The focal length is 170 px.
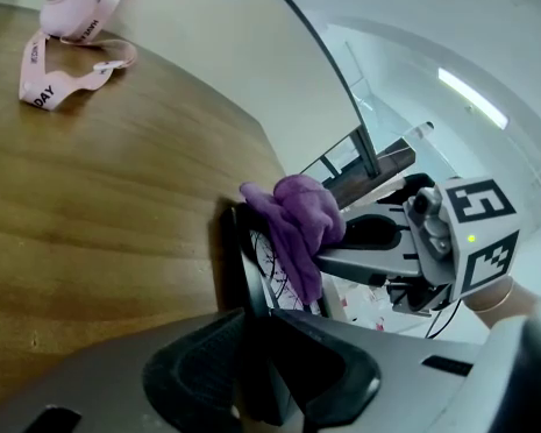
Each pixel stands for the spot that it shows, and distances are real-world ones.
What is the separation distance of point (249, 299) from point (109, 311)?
85 mm

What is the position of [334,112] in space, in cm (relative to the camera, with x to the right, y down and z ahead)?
(21.0, -33.5, 51.0)

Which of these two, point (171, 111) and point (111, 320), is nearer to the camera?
point (111, 320)

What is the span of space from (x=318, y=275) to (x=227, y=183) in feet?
0.428

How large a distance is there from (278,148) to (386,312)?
6.390 feet

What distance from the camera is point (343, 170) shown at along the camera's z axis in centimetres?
96.3

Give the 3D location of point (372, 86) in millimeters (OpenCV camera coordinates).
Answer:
(1760, -2184, 2389)

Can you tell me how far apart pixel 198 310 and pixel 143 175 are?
0.101 meters

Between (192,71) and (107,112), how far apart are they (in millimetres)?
301

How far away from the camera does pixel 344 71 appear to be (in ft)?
7.403

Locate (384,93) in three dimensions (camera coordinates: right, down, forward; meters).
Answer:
(1.966, -2.080, 2.389)

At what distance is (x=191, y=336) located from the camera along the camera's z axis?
0.058 m

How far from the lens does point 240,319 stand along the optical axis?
93 mm

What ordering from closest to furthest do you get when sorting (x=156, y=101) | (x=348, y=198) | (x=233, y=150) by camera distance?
(x=156, y=101) → (x=233, y=150) → (x=348, y=198)

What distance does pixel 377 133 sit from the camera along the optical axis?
8.977 ft

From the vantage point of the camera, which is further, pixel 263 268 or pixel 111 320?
pixel 263 268

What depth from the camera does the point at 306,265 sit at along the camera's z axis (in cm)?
15.2

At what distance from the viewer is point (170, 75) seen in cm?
22.7

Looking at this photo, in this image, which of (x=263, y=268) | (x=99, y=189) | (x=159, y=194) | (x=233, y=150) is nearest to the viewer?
(x=99, y=189)

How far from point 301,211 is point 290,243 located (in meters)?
0.031

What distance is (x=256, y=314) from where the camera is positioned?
11.0cm

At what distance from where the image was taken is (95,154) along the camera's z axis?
3.22 inches
